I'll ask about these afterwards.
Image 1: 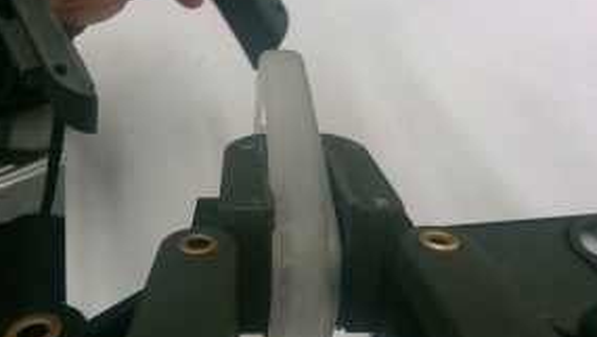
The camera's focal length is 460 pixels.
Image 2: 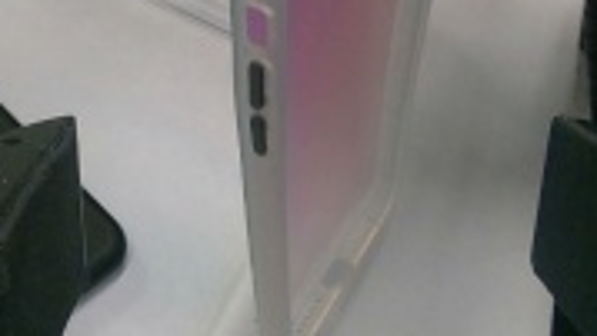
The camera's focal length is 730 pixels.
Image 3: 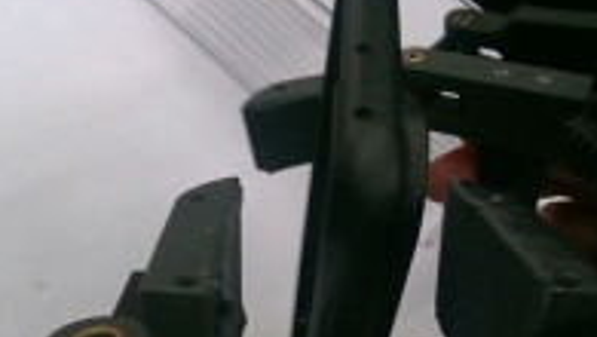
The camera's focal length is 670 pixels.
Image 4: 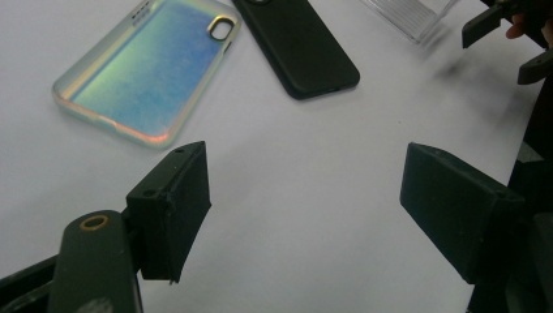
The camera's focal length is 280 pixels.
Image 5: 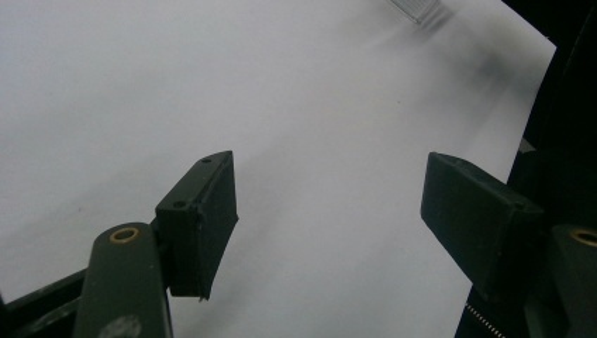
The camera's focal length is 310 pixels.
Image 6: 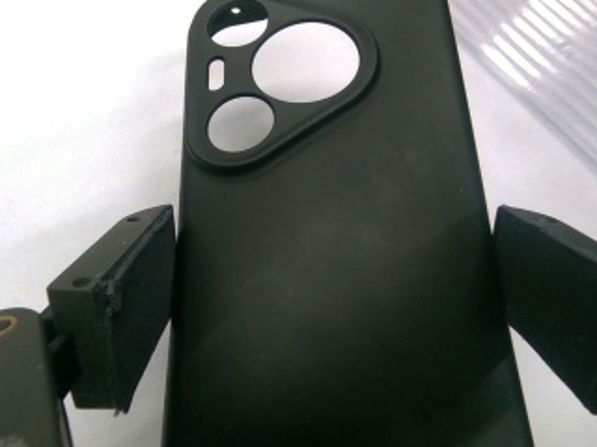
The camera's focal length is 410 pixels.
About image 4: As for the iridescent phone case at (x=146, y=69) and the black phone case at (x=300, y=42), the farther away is the black phone case.
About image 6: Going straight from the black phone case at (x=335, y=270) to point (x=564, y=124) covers 0.15m.
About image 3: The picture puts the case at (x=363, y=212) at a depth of 0.11m.
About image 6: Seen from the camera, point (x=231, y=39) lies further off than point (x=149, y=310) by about 0.09m.
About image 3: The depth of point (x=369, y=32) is 0.12m.
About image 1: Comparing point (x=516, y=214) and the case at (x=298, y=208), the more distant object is point (x=516, y=214).
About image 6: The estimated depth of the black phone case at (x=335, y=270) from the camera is 0.09m.
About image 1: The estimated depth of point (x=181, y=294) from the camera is 0.06m.
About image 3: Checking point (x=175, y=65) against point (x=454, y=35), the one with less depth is point (x=454, y=35).
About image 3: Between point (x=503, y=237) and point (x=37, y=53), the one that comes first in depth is point (x=503, y=237).
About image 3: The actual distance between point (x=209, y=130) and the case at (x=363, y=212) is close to 0.24m.
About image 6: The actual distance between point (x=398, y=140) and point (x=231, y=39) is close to 0.11m.
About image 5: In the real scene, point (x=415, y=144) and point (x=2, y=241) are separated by 0.25m, point to point.
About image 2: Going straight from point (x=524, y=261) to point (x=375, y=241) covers 0.07m.
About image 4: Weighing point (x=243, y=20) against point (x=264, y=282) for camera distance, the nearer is point (x=264, y=282).
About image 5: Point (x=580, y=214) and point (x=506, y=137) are 0.09m apart.
